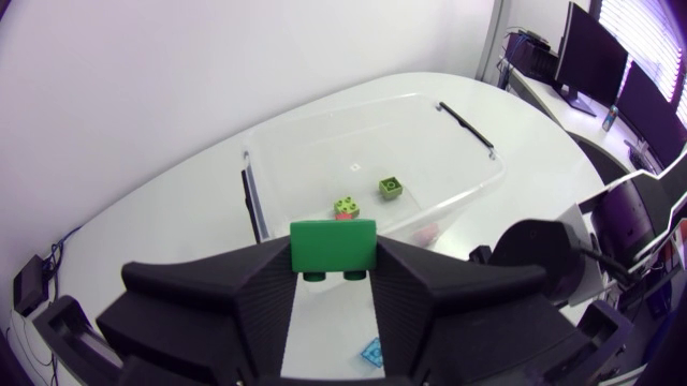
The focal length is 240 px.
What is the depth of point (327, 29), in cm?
55.1
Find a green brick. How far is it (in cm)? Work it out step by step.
Pixel: (334, 246)
Edges: (332, 220), (334, 272)
Apparent size = sqrt((334 - 332)**2 + (272 - 220)**2) = 52 px
Real size ~ 2.1 cm
Distance from the camera = focal length * real size / apparent size = 240 * 2.1 / 52 = 9.7 cm
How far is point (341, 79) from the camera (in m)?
0.694
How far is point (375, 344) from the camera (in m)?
0.247
